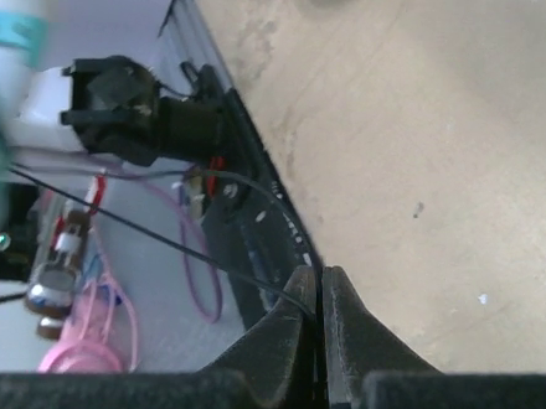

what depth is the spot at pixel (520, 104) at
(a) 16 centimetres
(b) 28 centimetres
(b) 28 centimetres
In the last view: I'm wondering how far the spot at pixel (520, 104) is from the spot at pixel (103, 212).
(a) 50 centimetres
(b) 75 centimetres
(b) 75 centimetres
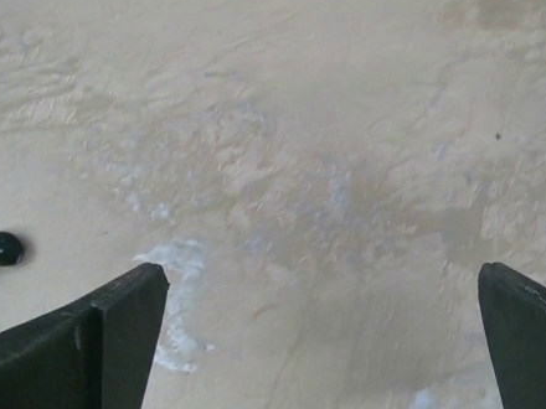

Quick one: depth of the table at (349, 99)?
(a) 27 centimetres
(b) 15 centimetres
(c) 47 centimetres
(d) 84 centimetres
(a) 27 centimetres
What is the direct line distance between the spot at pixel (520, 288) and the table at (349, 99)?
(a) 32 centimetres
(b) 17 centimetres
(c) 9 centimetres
(b) 17 centimetres
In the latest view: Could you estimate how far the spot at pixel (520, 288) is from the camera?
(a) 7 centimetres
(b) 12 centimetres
(b) 12 centimetres
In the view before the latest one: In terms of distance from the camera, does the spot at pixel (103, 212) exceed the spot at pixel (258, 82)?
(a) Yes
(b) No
(a) Yes
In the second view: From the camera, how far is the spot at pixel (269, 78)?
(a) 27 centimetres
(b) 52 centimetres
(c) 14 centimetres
(a) 27 centimetres
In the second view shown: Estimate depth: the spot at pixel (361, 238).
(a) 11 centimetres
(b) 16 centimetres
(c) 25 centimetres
(c) 25 centimetres
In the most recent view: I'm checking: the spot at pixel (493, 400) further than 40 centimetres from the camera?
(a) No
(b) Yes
(a) No
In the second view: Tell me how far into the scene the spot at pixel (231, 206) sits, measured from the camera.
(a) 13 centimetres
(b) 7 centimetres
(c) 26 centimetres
(c) 26 centimetres
